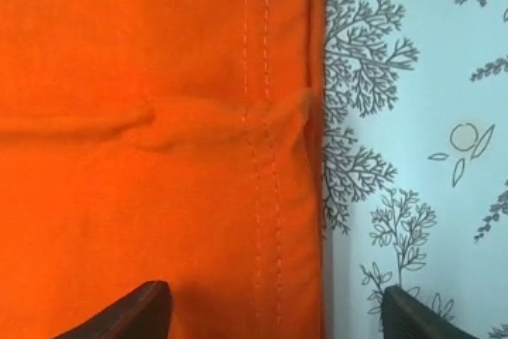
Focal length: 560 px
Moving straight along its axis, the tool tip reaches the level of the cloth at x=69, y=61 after 62 millimeters.
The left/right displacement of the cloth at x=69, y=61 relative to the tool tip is 61 millimeters left.
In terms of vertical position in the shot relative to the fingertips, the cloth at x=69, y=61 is further up.
